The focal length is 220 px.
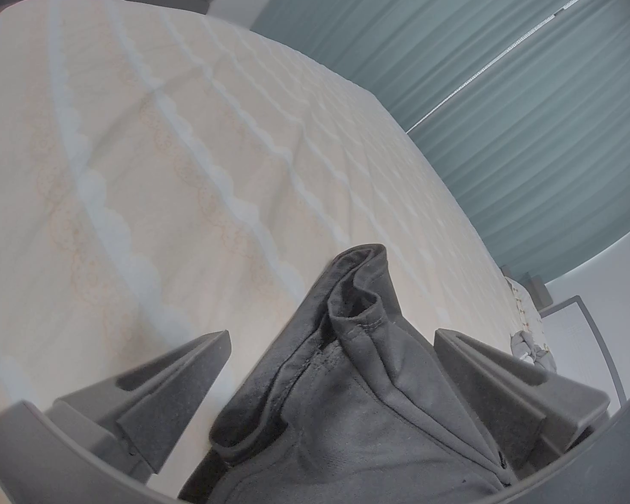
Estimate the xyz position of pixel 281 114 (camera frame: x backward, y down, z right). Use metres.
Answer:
(-0.245, -0.170, -0.044)

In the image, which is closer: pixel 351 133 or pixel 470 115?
pixel 351 133

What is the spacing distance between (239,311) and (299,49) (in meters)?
1.984

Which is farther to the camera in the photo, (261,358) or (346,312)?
(346,312)

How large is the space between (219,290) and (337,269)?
8.4cm

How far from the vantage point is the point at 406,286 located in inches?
9.66

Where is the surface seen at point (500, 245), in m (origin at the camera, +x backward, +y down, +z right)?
(-1.391, -0.019, 1.434)

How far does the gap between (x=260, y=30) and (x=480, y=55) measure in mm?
1733

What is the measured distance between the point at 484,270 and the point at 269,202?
825 millimetres

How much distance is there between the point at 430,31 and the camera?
2.901 feet

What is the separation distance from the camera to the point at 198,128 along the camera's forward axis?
15.2cm

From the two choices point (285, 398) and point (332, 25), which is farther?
point (332, 25)

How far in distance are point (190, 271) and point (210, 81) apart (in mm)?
213

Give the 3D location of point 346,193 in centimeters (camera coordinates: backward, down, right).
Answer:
(-25.0, -6.8, 3.6)

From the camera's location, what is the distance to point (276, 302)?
13.7 centimetres

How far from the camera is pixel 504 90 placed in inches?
34.38

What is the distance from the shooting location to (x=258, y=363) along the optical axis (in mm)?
110

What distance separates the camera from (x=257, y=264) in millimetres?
139

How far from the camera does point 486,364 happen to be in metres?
0.061

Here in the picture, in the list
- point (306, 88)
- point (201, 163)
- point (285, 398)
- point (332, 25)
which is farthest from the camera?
point (332, 25)

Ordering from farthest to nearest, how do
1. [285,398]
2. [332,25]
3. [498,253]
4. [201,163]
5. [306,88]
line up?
[498,253], [332,25], [306,88], [201,163], [285,398]

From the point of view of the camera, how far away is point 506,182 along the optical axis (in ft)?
3.778

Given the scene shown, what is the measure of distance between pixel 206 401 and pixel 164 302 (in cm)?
4.9
